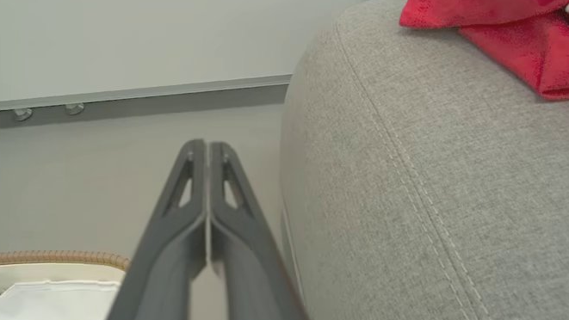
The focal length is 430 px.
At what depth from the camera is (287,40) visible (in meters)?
0.705

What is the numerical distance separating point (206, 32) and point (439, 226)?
1.721ft

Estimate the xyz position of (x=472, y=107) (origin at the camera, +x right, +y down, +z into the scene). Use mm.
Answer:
(110, -33, 278)

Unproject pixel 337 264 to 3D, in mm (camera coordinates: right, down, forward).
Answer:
(33, 68, 299)

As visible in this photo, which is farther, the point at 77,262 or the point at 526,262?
the point at 77,262

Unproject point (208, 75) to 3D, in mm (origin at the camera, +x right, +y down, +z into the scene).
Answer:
(-131, -148, 722)

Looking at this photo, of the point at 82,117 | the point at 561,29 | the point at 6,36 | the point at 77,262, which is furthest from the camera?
the point at 82,117

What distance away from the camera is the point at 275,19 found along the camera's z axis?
0.672m

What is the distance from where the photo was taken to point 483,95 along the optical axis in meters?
0.282

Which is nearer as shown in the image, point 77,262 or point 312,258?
point 312,258

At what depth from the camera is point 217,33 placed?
2.192 feet

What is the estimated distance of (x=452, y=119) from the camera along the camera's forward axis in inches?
10.87

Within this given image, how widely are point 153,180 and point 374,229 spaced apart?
0.474 m

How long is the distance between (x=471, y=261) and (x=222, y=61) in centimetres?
56.3

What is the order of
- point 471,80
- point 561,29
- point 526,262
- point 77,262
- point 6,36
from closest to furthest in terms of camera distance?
point 526,262
point 561,29
point 471,80
point 77,262
point 6,36

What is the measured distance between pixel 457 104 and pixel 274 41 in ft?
1.522

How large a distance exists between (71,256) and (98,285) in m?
0.043

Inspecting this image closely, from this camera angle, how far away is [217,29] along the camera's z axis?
663 mm

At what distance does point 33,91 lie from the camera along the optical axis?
670 millimetres

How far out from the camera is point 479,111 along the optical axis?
27.5 cm

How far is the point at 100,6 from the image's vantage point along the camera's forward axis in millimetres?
591

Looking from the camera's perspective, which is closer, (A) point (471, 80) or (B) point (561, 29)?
(B) point (561, 29)

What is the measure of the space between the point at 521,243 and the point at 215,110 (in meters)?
0.626
